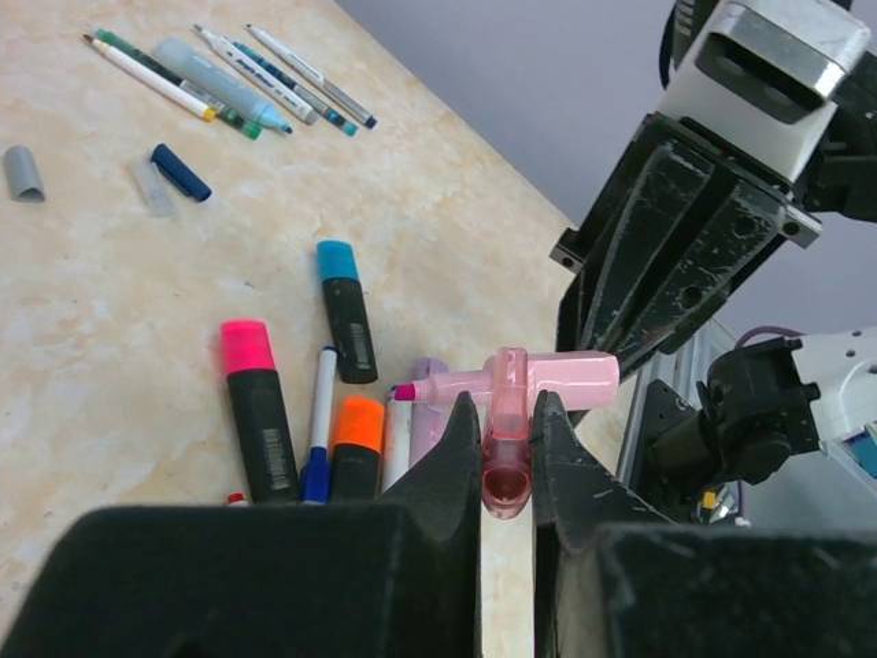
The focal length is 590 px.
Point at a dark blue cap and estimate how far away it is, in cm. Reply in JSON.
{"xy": [178, 174], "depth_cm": 37.2}
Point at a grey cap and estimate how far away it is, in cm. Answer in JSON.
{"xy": [26, 185], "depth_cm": 30.7}
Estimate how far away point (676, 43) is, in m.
0.269
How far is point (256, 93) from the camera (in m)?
0.474
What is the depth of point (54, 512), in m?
0.248
